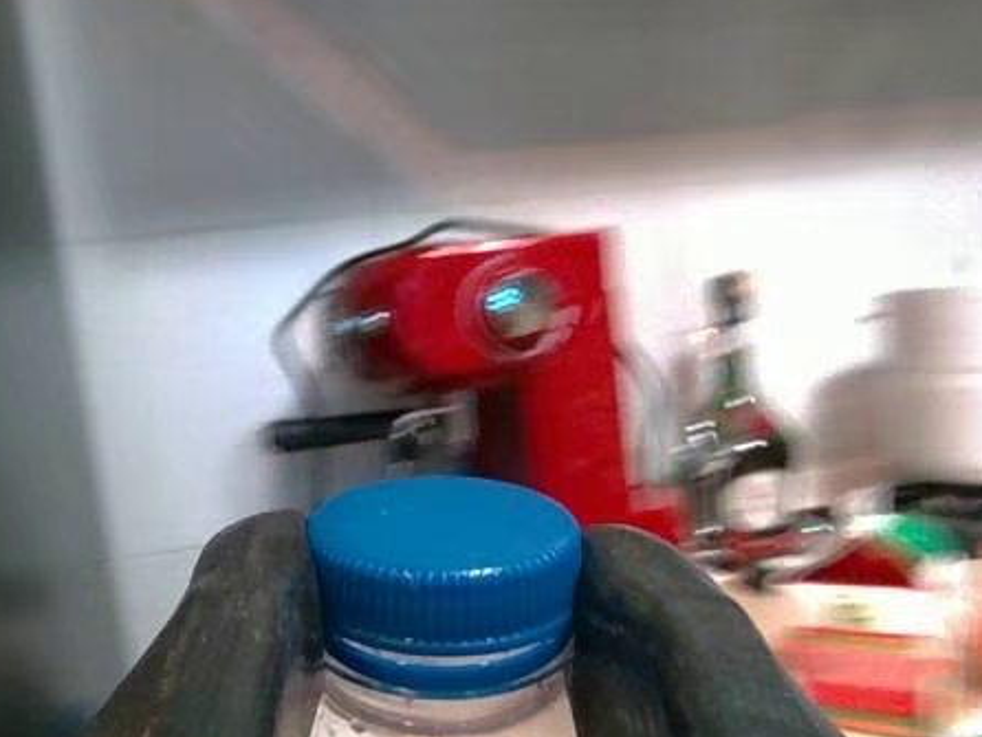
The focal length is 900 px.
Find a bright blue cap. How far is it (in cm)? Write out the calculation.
Pixel: (445, 573)
Edges: (320, 585), (573, 585)
Size in pixels = 573 - 320 = 253 px
Real size ≈ 2.5 cm
Distance = focal length * real size / size in pixels = 900 * 2.5 / 253 = 8.9 cm
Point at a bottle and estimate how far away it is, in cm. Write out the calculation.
Pixel: (740, 441)
Edges: (693, 421), (776, 414)
Size in pixels = sqrt((776 - 693)^2 + (421 - 414)^2) = 83 px
Real size ≈ 7.6 cm
Distance = focal length * real size / size in pixels = 900 * 7.6 / 83 = 82.4 cm
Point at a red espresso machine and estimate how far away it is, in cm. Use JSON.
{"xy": [496, 315], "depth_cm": 61.3}
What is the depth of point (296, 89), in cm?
82.2
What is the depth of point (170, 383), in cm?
81.5
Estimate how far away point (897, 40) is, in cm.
88.8
